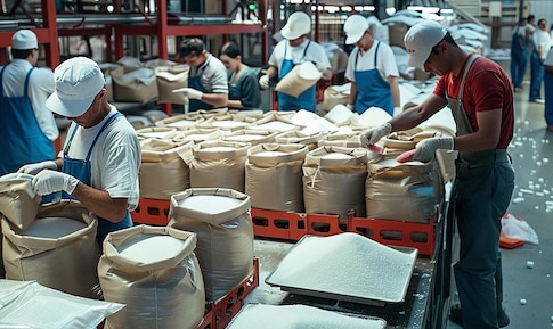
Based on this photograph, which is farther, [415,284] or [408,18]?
[408,18]

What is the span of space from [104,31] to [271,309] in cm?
640

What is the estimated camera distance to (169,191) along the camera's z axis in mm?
3149

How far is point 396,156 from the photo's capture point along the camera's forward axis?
3000 mm

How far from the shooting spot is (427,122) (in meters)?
4.06

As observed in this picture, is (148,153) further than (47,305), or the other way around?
(148,153)

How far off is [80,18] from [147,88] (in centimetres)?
89

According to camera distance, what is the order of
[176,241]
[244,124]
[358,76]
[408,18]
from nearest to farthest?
[176,241]
[244,124]
[358,76]
[408,18]

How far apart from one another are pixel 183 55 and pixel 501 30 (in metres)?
21.6

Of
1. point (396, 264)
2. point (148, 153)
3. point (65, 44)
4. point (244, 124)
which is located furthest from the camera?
point (65, 44)

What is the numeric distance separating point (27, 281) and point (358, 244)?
1.30m

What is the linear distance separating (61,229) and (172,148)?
1.19m

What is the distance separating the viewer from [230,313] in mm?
2257

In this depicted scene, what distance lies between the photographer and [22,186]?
2.02 m

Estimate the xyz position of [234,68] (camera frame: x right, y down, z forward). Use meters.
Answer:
(-0.42, -0.94, 5.76)

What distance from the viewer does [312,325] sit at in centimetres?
185

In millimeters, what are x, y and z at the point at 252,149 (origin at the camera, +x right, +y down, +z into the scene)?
(-129, -80, 3147)

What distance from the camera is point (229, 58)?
18.6 ft

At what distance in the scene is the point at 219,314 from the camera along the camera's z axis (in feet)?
7.18

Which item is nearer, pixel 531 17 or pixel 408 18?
pixel 408 18

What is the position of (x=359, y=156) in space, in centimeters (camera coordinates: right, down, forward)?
(41, -4, 294)

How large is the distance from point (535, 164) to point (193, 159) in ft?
22.6

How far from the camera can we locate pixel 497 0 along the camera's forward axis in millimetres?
23009
